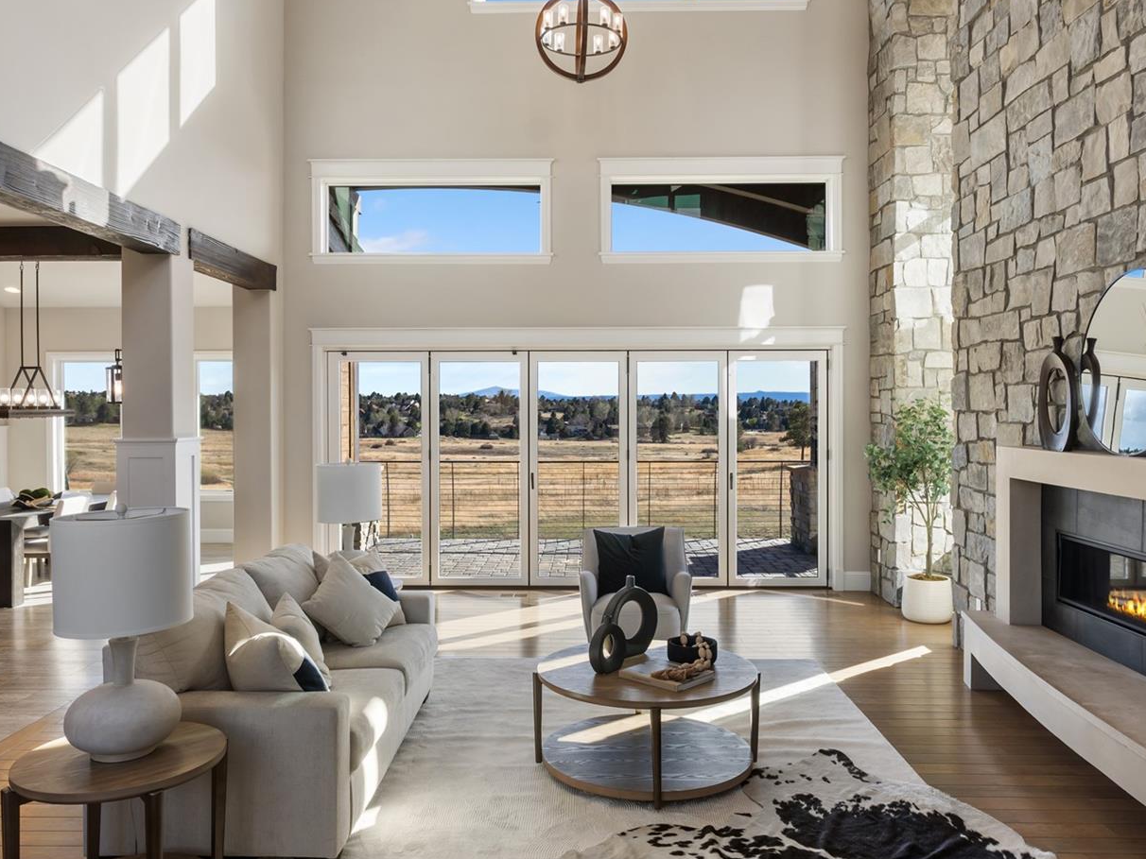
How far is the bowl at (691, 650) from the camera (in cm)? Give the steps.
Opposite edges: (666, 649), (718, 648)
True span ≈ 27.3 cm
Span in the image = √((718 − 666)² + (649 − 648)²) = 52 px
Focal length ≈ 880 px
Depth = focal length × true span / span in the image = 880 × 27.3 / 52 = 462.0 cm
